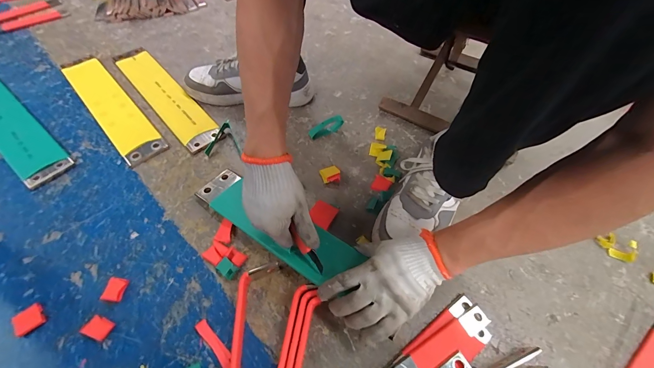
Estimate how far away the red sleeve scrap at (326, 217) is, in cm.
49.9
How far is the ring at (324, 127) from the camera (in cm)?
60.0
